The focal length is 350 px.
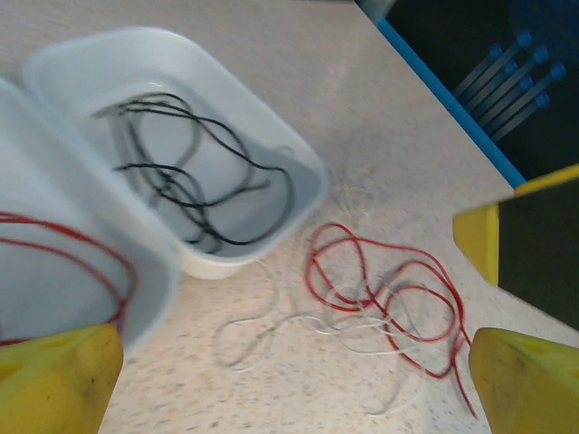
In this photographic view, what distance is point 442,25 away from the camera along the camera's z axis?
637 mm

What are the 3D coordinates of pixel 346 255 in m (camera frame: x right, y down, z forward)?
(0.060, 0.040, 0.365)

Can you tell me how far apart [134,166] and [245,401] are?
22.2 cm

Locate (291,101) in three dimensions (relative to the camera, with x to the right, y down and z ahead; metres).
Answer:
(0.003, -0.151, 0.461)

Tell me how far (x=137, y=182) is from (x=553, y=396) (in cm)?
31.8

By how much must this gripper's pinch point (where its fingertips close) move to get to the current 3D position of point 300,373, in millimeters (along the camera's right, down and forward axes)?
(8, 95, 194)

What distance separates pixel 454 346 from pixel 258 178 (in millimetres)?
264

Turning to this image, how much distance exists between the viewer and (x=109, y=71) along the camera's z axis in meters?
0.336

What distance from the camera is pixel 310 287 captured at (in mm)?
326

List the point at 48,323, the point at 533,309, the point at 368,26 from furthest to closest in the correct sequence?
the point at 368,26 → the point at 533,309 → the point at 48,323

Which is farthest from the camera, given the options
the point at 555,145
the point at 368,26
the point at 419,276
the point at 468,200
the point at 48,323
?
the point at 368,26

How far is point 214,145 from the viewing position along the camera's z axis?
37.0 centimetres

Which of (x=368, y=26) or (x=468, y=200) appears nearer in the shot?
(x=468, y=200)

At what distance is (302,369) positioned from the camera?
0.951 feet

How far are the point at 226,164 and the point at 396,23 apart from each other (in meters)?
0.558

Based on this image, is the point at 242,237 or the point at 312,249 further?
the point at 312,249

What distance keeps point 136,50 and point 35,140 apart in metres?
0.137

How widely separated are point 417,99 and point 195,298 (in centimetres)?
49.0

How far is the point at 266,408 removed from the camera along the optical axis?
0.265 meters

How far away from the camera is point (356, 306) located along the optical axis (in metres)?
0.339

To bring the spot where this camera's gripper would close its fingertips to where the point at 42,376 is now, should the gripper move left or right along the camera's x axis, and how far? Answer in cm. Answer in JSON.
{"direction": "left", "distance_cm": 4.9}

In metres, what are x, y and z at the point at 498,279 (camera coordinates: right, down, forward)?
(0.084, 0.026, 0.141)

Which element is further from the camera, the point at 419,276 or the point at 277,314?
the point at 419,276

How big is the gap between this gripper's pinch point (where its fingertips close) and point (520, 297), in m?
0.098

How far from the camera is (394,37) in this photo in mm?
706

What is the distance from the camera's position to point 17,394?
0.061 metres

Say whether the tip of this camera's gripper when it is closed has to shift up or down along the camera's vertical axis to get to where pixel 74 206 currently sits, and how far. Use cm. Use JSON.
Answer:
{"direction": "up", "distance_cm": 4.2}
